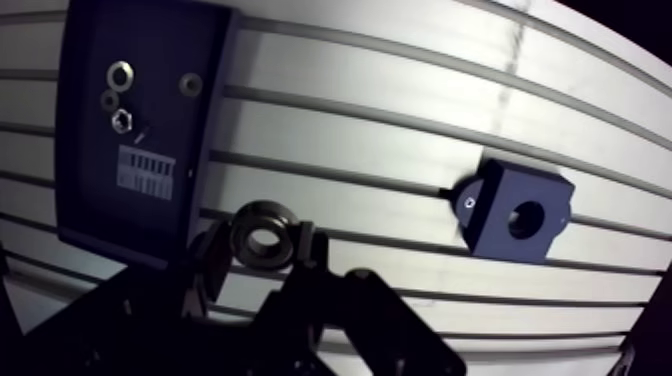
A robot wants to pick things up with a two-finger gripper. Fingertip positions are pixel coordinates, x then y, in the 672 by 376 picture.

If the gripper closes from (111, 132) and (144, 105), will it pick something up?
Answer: Yes

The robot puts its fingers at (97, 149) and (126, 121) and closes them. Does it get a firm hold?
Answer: No

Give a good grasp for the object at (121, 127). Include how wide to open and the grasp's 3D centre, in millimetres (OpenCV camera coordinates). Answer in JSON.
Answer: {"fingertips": [[119, 141], [146, 103]], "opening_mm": 39, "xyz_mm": [-149, -56, 254]}

